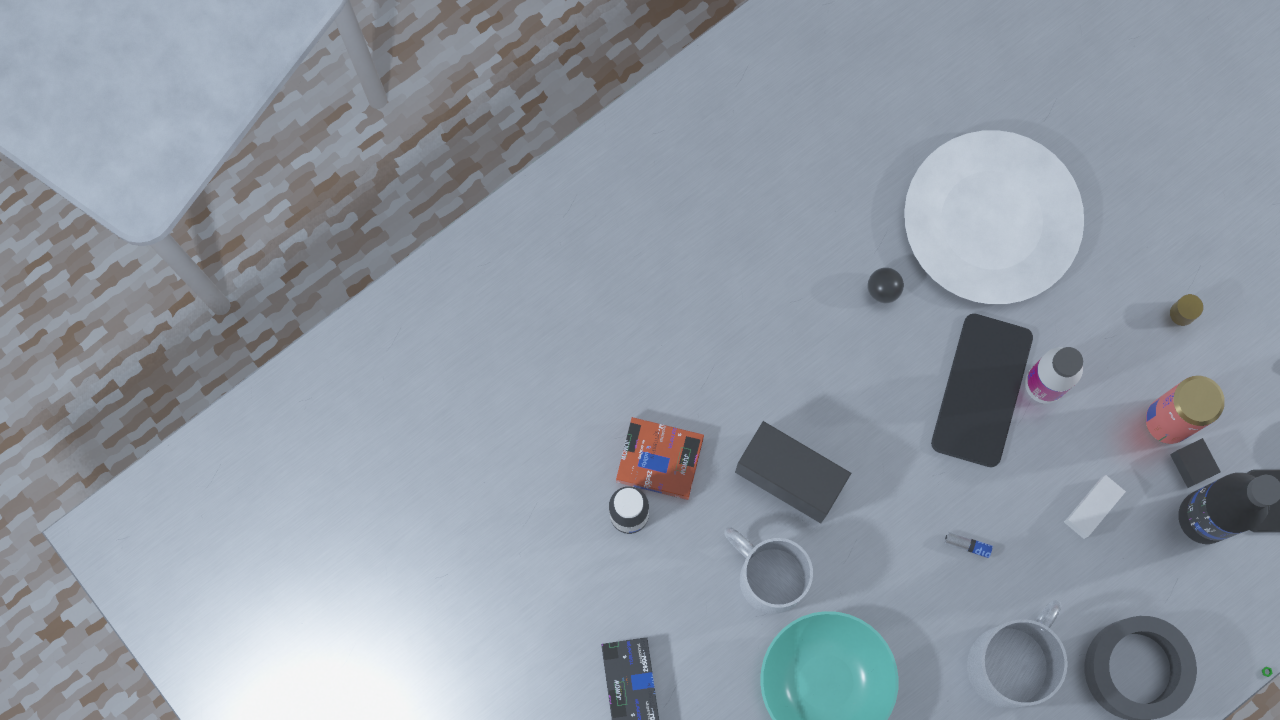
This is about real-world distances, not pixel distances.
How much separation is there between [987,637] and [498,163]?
1.212 metres

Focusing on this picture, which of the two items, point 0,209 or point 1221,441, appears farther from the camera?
point 0,209

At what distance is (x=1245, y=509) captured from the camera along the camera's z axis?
212.9 cm

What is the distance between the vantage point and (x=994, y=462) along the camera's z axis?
2313mm

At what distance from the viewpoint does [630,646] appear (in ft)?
7.379

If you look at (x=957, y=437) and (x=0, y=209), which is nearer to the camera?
(x=957, y=437)

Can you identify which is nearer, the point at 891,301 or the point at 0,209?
the point at 891,301

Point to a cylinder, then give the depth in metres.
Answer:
(1186, 310), 2.317 metres

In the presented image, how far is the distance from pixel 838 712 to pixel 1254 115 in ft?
2.696

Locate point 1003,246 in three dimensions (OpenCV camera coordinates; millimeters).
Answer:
(405, -127, 2363)

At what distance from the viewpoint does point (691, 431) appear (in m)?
2.329

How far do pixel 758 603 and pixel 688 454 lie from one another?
184 millimetres

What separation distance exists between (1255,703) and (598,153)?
4.199ft

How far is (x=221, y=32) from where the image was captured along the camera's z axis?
2.656 m

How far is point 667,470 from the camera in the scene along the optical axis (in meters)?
2.294

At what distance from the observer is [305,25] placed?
104.63 inches

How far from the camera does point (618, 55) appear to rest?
10.271 ft

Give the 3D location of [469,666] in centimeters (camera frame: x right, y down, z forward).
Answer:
(-18.3, 33.0, 228.1)

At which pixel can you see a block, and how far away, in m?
(792, 472), 2.239 m
